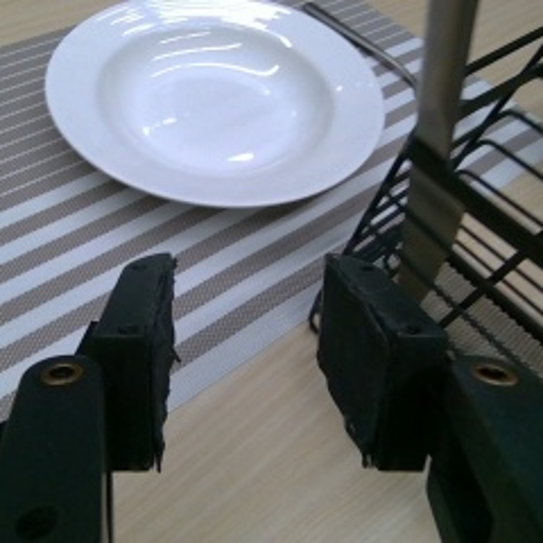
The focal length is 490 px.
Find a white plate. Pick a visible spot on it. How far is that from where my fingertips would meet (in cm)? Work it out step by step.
Where the fingertips would meet: pixel (250, 304), depth ≈ 11.4 cm
White plate: pixel (216, 102), depth ≈ 33.8 cm
Forward = object depth - fingertip depth = 33.8 - 11.4 = 22.4 cm
Right of the fingertips ≈ -0.4 cm
Down from the fingertips ≈ -12.4 cm
Total distance = √(forward² + right² + down²) = √(22.4² + (-0.4)² + (-12.4)²) = 25.6 cm
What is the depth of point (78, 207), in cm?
28.7
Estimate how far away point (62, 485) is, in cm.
5.2
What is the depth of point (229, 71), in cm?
35.8
